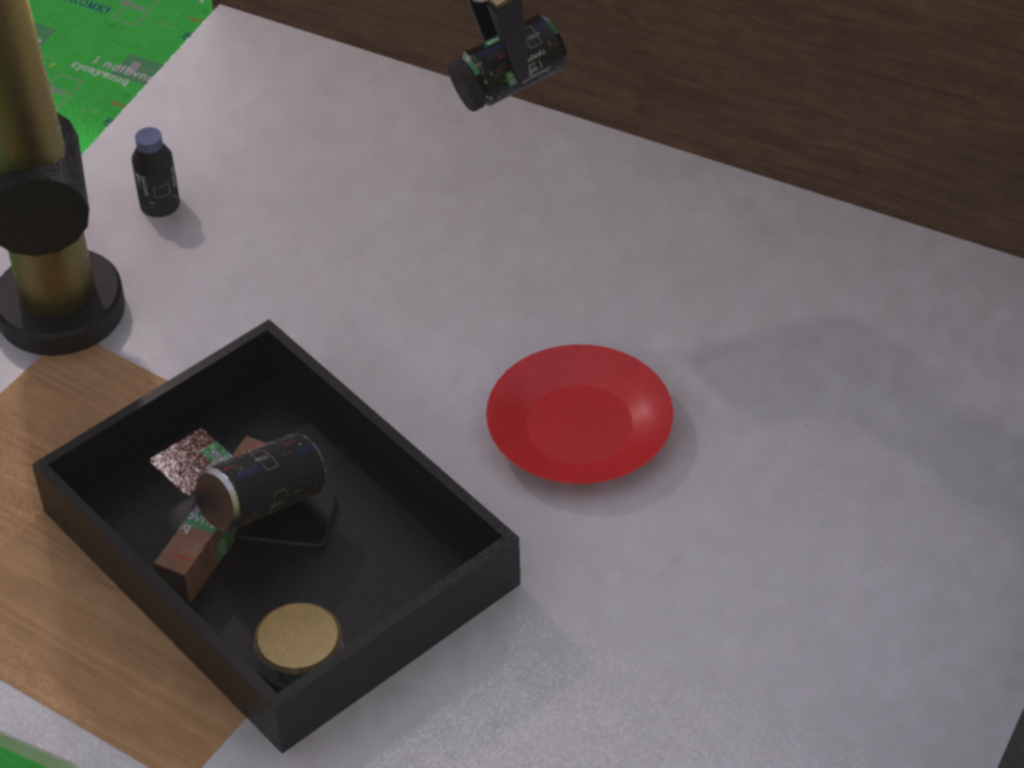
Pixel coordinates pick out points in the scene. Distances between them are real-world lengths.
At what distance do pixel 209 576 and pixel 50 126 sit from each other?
1.592 feet

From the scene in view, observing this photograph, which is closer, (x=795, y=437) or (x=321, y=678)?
(x=321, y=678)

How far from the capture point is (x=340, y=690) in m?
2.306

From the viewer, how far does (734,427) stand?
2.566 meters

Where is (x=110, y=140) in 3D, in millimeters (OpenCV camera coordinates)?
(-476, -289, 2892)

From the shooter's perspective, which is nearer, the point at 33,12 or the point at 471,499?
the point at 471,499

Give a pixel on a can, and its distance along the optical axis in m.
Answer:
(260,482), 2.400 m

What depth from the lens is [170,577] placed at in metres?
2.398

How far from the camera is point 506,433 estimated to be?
2546 millimetres

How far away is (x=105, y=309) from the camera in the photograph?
8.700 feet

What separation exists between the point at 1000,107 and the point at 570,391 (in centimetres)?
54.8

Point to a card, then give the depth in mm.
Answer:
[189, 459], 2449 mm

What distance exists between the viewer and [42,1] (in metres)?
4.127

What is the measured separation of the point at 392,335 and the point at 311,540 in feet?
0.999

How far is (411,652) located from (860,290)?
0.693 metres

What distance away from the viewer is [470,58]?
2.551 meters

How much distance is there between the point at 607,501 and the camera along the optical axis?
2.501 metres

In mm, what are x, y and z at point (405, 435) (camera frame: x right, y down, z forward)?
(-112, 54, 2567)

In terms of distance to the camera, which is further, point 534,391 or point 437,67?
point 437,67
